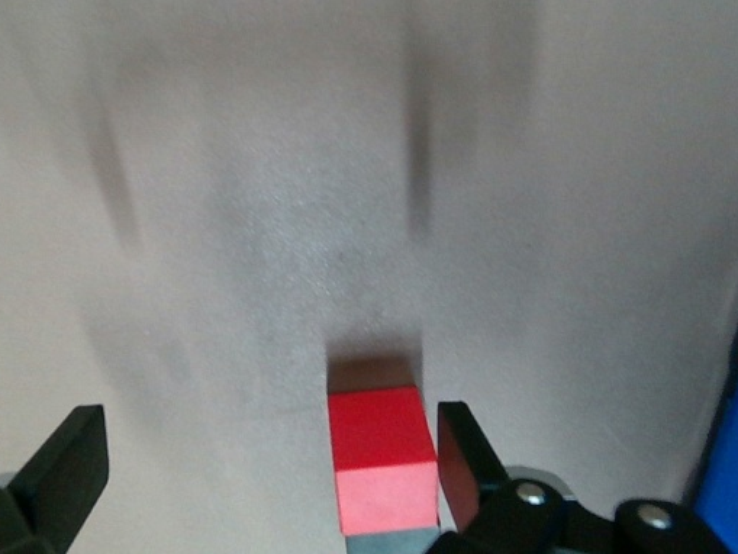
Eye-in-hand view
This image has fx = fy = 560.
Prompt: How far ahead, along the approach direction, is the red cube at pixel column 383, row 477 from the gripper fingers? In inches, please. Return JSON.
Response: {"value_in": 0.6}

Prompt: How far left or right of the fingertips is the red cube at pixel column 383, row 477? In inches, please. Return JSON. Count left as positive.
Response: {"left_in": -1.4}

